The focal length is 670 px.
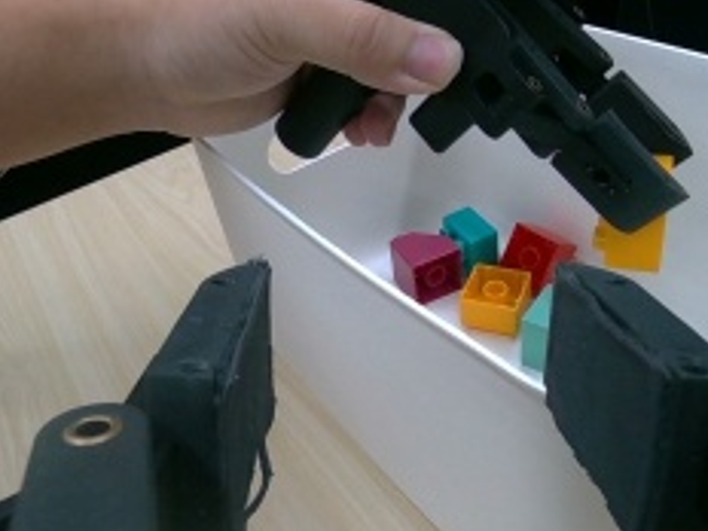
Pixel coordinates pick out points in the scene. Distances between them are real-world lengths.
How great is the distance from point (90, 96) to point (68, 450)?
20.2cm

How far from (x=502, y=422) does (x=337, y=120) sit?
0.135 metres

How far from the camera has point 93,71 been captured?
23.2 centimetres

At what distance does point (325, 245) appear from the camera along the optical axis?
20.6cm

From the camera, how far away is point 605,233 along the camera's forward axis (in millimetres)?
235

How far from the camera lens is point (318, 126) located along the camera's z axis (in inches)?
10.22

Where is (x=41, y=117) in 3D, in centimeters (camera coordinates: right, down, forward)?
(-11.6, -5.5, 24.4)

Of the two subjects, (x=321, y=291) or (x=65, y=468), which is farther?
(x=321, y=291)

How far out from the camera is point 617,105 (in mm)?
241

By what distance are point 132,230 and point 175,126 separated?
0.268 metres

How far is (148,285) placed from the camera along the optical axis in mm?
450

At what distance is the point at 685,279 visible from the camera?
1.061 ft

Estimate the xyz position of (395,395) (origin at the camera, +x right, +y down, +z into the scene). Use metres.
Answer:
(0.014, 0.045, 0.232)

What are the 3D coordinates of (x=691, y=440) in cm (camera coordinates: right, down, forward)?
(3.6, 1.9, 7.0)

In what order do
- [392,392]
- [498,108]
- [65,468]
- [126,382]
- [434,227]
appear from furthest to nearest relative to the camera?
[434,227], [126,382], [392,392], [498,108], [65,468]

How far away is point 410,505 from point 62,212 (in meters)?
0.390

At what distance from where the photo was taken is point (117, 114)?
0.248 m

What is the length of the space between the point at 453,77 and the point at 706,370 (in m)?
0.142

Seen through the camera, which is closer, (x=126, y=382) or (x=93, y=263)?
(x=126, y=382)

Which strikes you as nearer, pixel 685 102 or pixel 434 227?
pixel 685 102

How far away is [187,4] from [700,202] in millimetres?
235

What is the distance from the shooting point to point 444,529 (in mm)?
269

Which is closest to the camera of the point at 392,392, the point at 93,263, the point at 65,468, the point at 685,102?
the point at 65,468
